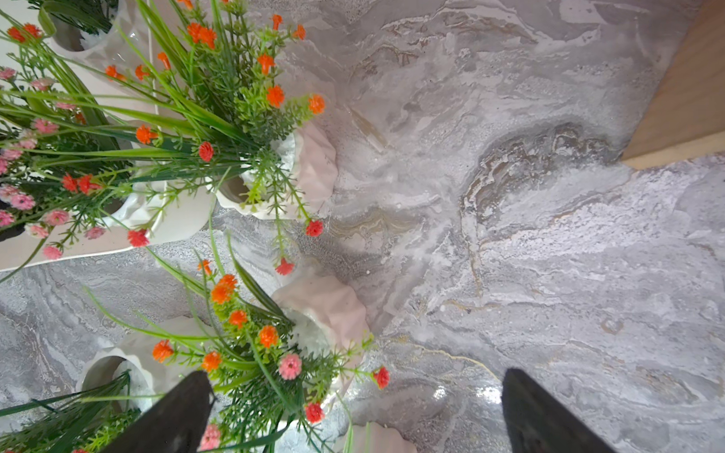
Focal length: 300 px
Q: Depth reading at point 636,300? Tell me briefly.
A: Somewhere near 0.238 m.
Q: Is point 46,385 or is point 485,302 the farther one from the camera? Tell me briefly.
A: I think point 46,385.
Q: How far does point 636,300 sit from point 485,302? Tell me briefly.
A: That's roughly 0.107 m.
Q: What's farther from the viewpoint: point 502,418 or point 226,92? Tell me briefly.
A: That would be point 502,418.
Q: Point 260,418 — depth? Tell me briefly.
A: Depth: 0.159 m.
Q: Depth of point 679,436 from the viewer? Tell me briefly.
A: 0.234 m from the camera.
Q: Checking: how far is point 679,436 from point 226,92? Tell me briefly.
A: The distance is about 0.382 m.
